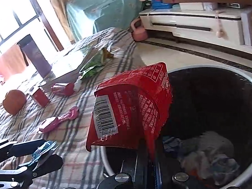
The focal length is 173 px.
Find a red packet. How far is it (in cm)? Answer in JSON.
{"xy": [133, 108], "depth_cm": 12.3}
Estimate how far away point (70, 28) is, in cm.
221.5
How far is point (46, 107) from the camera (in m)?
0.400
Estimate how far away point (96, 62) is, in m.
0.436
